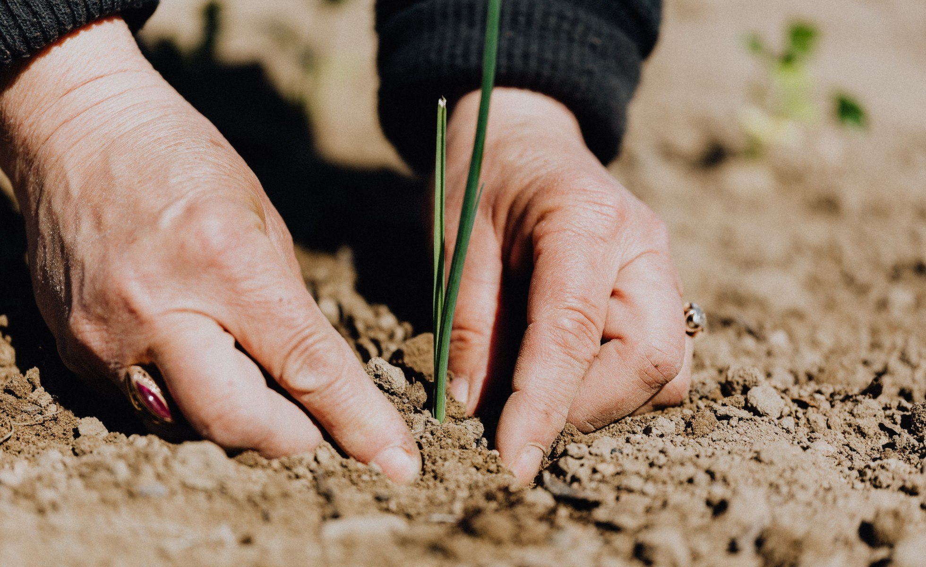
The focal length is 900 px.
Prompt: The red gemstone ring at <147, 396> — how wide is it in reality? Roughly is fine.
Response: 0.01 m

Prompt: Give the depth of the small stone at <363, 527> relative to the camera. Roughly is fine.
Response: 0.24 m

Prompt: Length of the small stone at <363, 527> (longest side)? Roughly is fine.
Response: 0.02 m

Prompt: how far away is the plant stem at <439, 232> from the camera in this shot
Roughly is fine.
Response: 0.28 m

